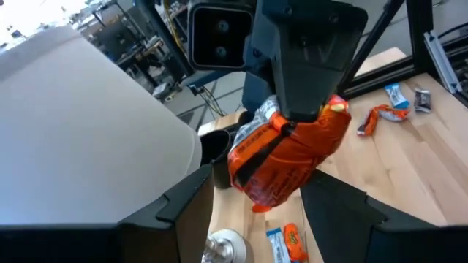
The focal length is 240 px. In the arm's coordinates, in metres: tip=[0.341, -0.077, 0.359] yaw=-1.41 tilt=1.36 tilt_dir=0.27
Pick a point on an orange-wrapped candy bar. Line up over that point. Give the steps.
Orange-wrapped candy bar: pixel (292, 153)
Spot straight below the gripper: (258, 174)
Offset right in the image: about 0.020 m
Offset up in the image: about -0.010 m (measured in the arm's xy plane; from this camera angle, the point appears above the landing spot)
Image right, in the arm's axes = (cos(yaw), sin(yaw)) = (cos(-1.41), sin(-1.41)) = (0.160, -0.987)
Image up, in the arm's axes = (-sin(yaw), cos(yaw)) = (0.987, 0.160)
Move = offset right * image right + offset up * image up = 0.020 * (0.160, -0.987) + (-0.010) * (0.987, 0.160) = (-0.007, -0.021) m
New position = tip + move = (0.341, -0.077) + (-0.007, -0.021) = (0.334, -0.098) m
Length of the move = sqrt((-0.007)^2 + (-0.021)^2) = 0.022 m
Lined up before the move (within 0.02 m)? 0.022 >= 0.02, so no
